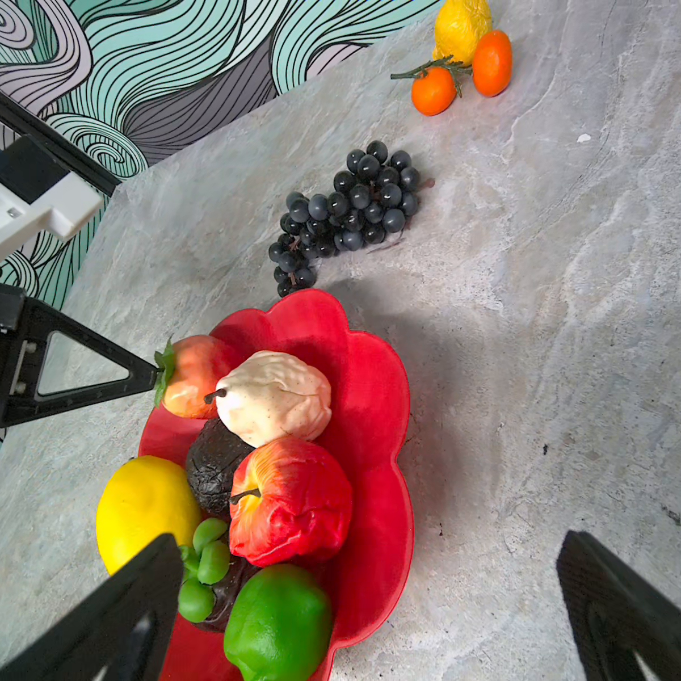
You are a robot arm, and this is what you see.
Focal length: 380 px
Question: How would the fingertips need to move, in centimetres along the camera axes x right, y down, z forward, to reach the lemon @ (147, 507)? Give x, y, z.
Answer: (-14.5, 5.5, 16.0)

